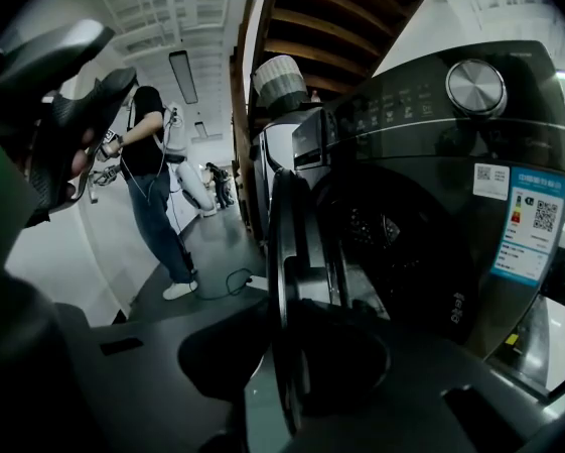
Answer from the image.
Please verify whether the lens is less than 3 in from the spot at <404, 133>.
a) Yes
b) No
b
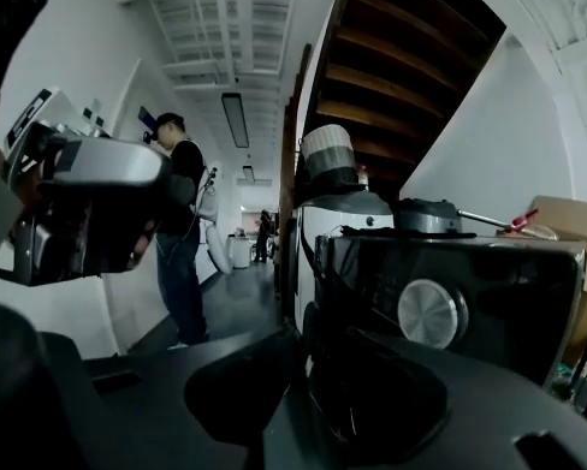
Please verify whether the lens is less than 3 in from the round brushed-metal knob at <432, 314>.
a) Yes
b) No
b
